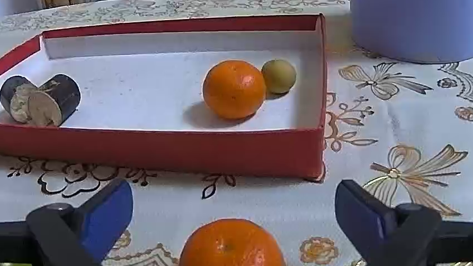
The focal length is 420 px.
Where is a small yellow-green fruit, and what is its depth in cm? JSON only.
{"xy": [277, 72], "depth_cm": 32.0}
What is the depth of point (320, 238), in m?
0.195
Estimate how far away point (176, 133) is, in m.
0.235
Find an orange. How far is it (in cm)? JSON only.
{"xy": [231, 258], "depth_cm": 15.7}
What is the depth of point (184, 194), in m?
0.239
